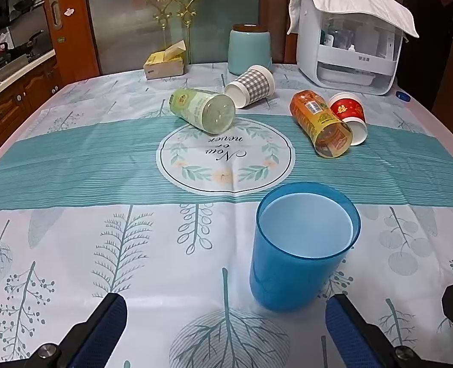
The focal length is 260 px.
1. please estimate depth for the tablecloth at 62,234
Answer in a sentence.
The camera sees the tablecloth at 62,234 at a depth of 10.7 in.
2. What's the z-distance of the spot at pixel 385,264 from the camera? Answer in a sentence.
Judging by eye, the spot at pixel 385,264 is 9.5 in from the camera.
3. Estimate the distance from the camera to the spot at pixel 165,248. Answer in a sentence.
Seen from the camera, the spot at pixel 165,248 lies at a depth of 10.2 in.
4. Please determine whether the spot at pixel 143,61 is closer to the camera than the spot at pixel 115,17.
No.
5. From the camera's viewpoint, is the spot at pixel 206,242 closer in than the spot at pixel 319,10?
Yes.
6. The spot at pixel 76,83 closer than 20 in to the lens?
No.
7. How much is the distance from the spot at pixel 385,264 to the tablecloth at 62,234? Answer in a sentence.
The spot at pixel 385,264 and the tablecloth at 62,234 sit about 14.9 in from each other.
